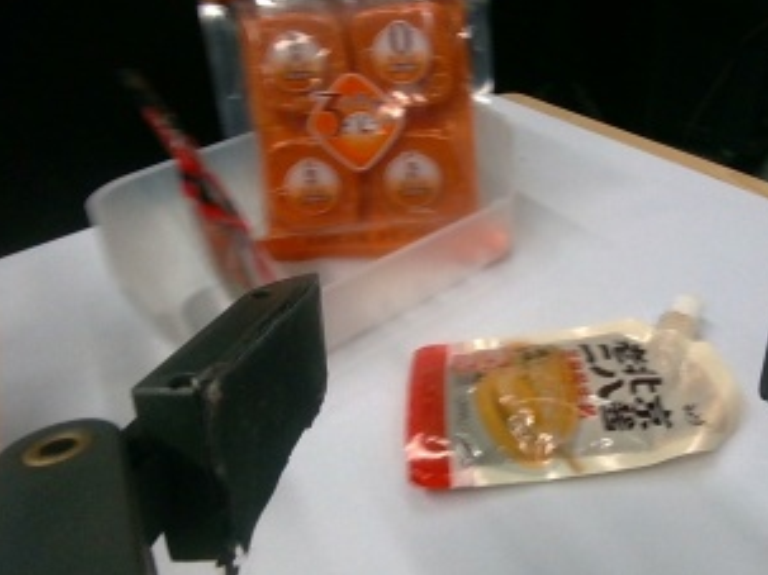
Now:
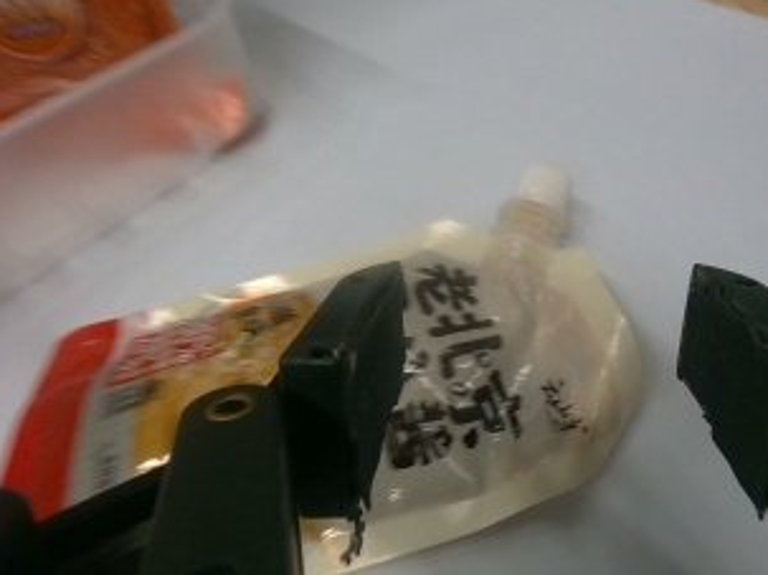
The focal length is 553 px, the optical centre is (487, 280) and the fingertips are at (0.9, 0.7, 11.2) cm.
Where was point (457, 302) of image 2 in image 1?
[635, 360]
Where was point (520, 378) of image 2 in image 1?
[671, 401]
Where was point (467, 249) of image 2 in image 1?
[641, 334]
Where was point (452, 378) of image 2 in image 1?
[635, 394]
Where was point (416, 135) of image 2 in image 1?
[606, 270]
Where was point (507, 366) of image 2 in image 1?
[663, 394]
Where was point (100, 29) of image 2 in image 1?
[445, 195]
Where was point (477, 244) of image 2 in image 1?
[646, 332]
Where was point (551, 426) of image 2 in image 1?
[688, 423]
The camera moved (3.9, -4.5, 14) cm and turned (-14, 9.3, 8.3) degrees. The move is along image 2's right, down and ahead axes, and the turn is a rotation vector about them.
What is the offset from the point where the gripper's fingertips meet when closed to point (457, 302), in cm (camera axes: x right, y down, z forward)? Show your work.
Match in image 1: (635, 360)
Lens distortion: small
Corrected for the turn = (635, 360) rotated by (14, -9.3, -8.3) degrees = (542, 209)
Parallax in y = 209 − 302 = -93 px
Pixels from centre = 209 − 280 = -71 px
Depth = (focal length × move down − pixels from centre × move ahead) / parallax = (553 × (-4.5) − (-71) × 14) / (-93) = (-2488.5 − (-994)) / (-93) = -1494.5 / (-93) = 16.1 cm
Right of the camera = (x − centre x) × depth / focal length = (457 − 487) × 16.1 / 553 = -0.9 cm
Down from the camera = (y − centre y) × depth / focal length = (302 − 280) × 16.1 / 553 = 0.6 cm
From the fingertips = (right, down, depth) − fingertips = (-0.9, 0.6, 16.1) − (0.9, 0.7, 11.2) = (-1.8, -0.1, 4.9) cm
Between the fingers? no
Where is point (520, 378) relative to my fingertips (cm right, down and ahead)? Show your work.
Match in image 1: (671, 401)
Lens distortion: small
Corrected for the turn = (671, 401) rotated by (14, -9.3, -8.3) degrees = (578, 242)
Parallax in y = 242 − 378 = -136 px
Pixels from centre = 242 − 280 = -38 px
Depth = (focal length × move down − pixels from centre × move ahead) / parallax = (553 × (-4.5) − (-38) × 14) / (-136) = (-2488.5 − (-532)) / (-136) = -1956.5 / (-136) = 14.4 cm
Right of the camera = (x − centre x) × depth / focal length = (520 − 487) × 14.4 / 553 = 0.9 cm
Down from the camera = (y − centre y) × depth / focal length = (378 − 280) × 14.4 / 553 = 2.6 cm
From the fingertips = (right, down, depth) − fingertips = (0.9, 2.6, 14.4) − (0.9, 0.7, 11.2) = (0.0, 1.9, 3.2) cm
Between the fingers? no
